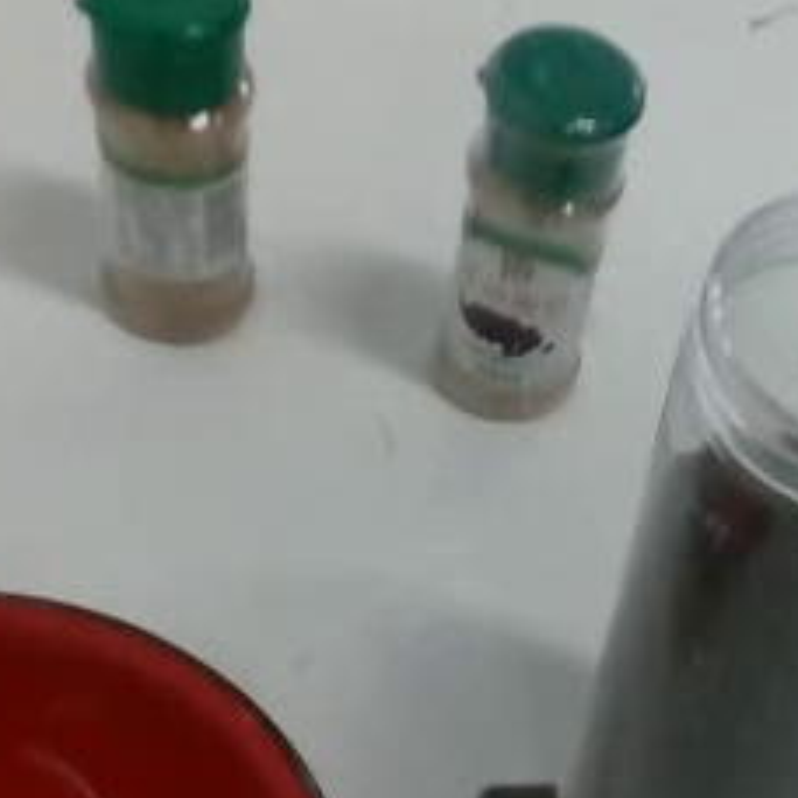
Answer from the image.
<question>I'm curious how wide the small spice bottle at (x=565, y=92) is.
A: 5.7 inches B: 1.3 inches C: 2.7 inches D: 0.6 inches</question>
<answer>B</answer>
<question>For this image, determine the depth of the small spice bottle at (x=565, y=92).
A: 9.4 inches B: 18.8 inches C: 4.7 inches</question>
<answer>B</answer>
